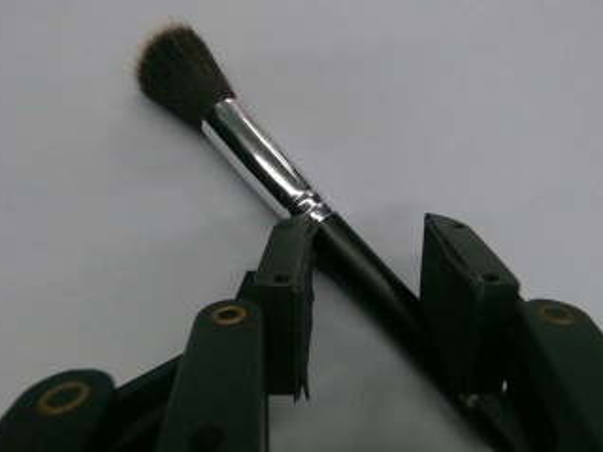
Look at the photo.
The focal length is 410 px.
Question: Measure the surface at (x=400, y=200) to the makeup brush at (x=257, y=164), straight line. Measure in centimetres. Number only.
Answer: 4.6

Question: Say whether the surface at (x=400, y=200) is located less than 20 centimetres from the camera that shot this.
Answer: Yes

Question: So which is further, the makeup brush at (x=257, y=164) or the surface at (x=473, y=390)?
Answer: makeup brush at (x=257, y=164)

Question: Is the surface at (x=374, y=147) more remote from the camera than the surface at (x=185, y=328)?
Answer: Yes

